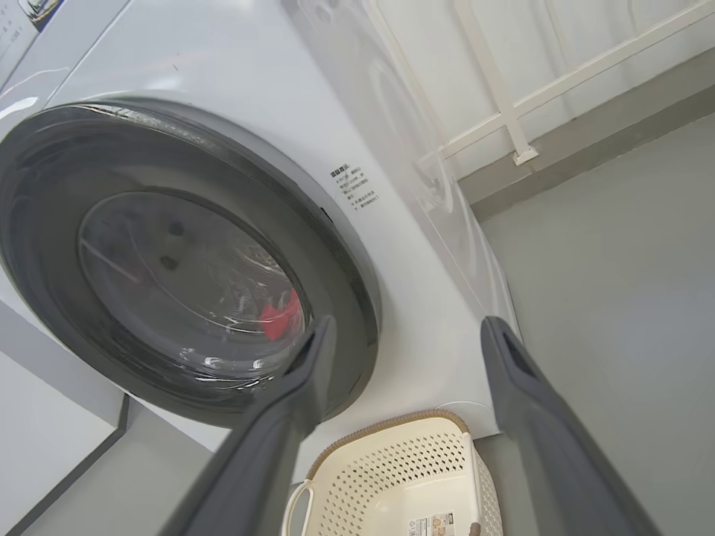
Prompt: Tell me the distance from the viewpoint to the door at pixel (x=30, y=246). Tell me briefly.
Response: The door at pixel (x=30, y=246) is at a depth of 0.456 m.

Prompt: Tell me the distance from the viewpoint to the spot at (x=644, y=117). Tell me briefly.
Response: The spot at (x=644, y=117) is at a depth of 0.952 m.

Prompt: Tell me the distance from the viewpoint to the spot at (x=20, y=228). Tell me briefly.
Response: The spot at (x=20, y=228) is at a depth of 0.437 m.

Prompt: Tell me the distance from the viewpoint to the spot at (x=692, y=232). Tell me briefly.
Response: The spot at (x=692, y=232) is at a depth of 0.647 m.

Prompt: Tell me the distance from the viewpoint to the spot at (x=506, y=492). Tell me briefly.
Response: The spot at (x=506, y=492) is at a depth of 0.500 m.

